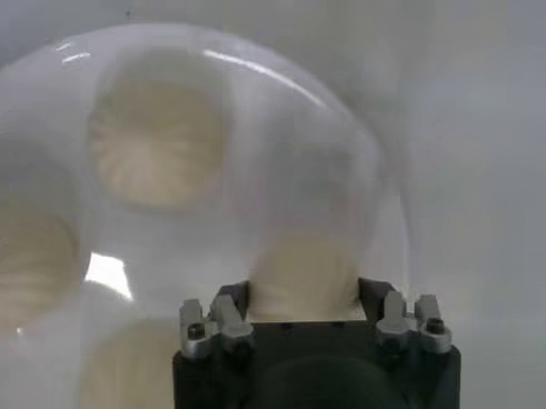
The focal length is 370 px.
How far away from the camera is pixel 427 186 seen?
0.273 m

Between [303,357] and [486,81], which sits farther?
[486,81]

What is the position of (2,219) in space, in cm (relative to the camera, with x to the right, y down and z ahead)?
(-15.4, 0.9, 21.7)

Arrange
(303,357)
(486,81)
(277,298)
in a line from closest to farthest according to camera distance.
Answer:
(303,357) → (277,298) → (486,81)

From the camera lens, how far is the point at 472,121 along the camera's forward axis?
0.277 meters

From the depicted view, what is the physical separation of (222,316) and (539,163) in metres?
0.279

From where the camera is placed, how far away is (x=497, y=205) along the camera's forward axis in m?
0.279

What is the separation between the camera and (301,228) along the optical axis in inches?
10.23

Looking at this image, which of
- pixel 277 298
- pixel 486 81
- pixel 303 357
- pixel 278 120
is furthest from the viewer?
pixel 486 81

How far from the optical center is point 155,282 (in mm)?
250

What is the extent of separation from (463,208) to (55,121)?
289 millimetres

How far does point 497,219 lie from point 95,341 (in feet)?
1.008

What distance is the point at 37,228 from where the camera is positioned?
8.85 inches

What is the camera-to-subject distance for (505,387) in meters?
0.280

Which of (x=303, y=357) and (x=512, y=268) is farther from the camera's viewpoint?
(x=512, y=268)

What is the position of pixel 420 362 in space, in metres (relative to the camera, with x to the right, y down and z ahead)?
(0.057, 0.061, 0.137)

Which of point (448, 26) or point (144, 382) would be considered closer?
point (144, 382)

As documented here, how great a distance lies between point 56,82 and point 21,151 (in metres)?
0.046

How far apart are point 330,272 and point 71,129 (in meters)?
0.183

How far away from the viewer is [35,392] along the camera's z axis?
23.7 centimetres

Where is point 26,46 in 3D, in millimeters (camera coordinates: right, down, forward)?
(-158, -102, 246)

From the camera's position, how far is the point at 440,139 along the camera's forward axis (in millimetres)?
274

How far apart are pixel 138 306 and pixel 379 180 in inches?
7.41
